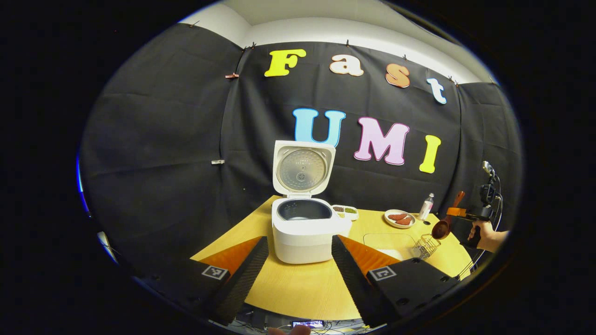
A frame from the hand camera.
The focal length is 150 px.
1. depth of point (398, 249)
A rough figure will do. Say it as you would aloud.
Four hundred twenty-eight millimetres
2. How far into the scene is point (373, 244), counting from the camera? A rough figure will do. Say it as you would aloud.
Four hundred eighty-five millimetres
3. Work out how far the white rice cooker at (305, 230) is from the camera's viewpoint. A rough figure will do. Say it as you would aloud.
Three hundred forty millimetres
4. Compare the depth of point (245, 195) and point (402, 194); which is closer to the camera?
Point (402, 194)
5. How far away does point (263, 116) sit from the point where this was shot? A rough figure will do. Say it as you would aloud.
Nine hundred twelve millimetres
6. Depth comparison between point (197, 120) and point (279, 151): which is farther?
Point (197, 120)
7. Kindly provide the distance between point (197, 120) and the white rice cooker at (305, 230). A rough figure will do. Say it as you would aloud.
Eight hundred seventy-seven millimetres
